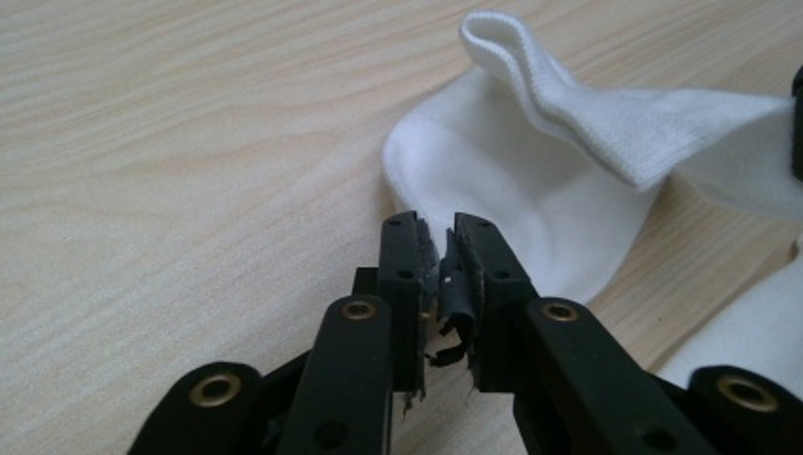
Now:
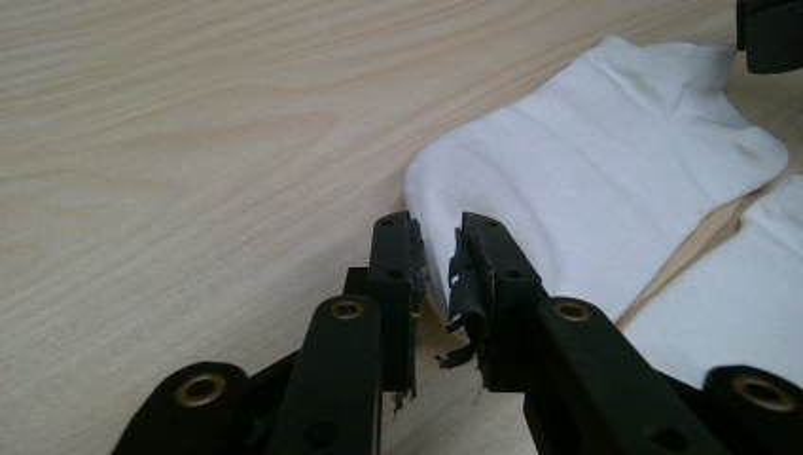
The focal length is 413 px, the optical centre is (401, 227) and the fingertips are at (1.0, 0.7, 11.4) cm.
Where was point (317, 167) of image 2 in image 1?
[317, 192]
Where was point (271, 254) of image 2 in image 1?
[266, 290]
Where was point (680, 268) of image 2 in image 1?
[725, 299]
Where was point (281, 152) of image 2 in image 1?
[279, 177]
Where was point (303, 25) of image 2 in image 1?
[307, 36]
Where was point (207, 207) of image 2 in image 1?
[200, 239]
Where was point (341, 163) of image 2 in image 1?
[343, 187]
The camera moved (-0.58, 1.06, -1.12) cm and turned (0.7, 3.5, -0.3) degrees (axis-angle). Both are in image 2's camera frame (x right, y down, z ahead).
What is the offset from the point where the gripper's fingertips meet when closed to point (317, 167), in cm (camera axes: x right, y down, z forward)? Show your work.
Match in image 1: (317, 192)
Lens distortion: small
Without the rotation = (317, 192) rotated by (-0.7, -3.5, 0.3) degrees = (291, 196)
Disparity in y = 196 - 167 = 29 px
Pixels from centre = 196 - 227 = -31 px
Depth = (focal length * move down - pixels from centre * move ahead) / disparity = (413 * 1.06 - (-31) * (-1.12)) / 29 = (437.78 - 34.72) / 29 = 403.06 / 29 = 13.9 cm
Right of the camera = (x - centre x) * depth / focal length = (317 - 401) * 13.9 / 413 = -2.8 cm
Down from the camera = (y - centre y) * depth / focal length = (167 - 227) * 13.9 / 413 = -2.0 cm
Offset = (right, down, depth) - fingertips = (-2.8, -2.0, 13.9) - (1.0, 0.7, 11.4) = (-3.8, -2.7, 2.5) cm
Between the fingers? no
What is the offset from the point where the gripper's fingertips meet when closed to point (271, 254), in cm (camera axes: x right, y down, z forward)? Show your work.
Match in image 1: (266, 290)
Lens distortion: small
Without the rotation = (266, 290) rotated by (-0.7, -3.5, 0.3) degrees = (237, 296)
Disparity in y = 296 - 254 = 42 px
Pixels from centre = 296 - 227 = 69 px
Depth = (focal length * move down - pixels from centre * move ahead) / disparity = (413 * 1.06 - 69 * (-1.12)) / 42 = (437.78 - (-77.28)) / 42 = 515.06 / 42 = 12.3 cm
Right of the camera = (x - centre x) * depth / focal length = (271 - 401) * 12.3 / 413 = -3.9 cm
Down from the camera = (y - centre y) * depth / focal length = (254 - 227) * 12.3 / 413 = 0.8 cm
Offset = (right, down, depth) - fingertips = (-3.9, 0.8, 12.3) - (1.0, 0.7, 11.4) = (-4.9, 0.1, 0.9) cm
Between the fingers? maybe
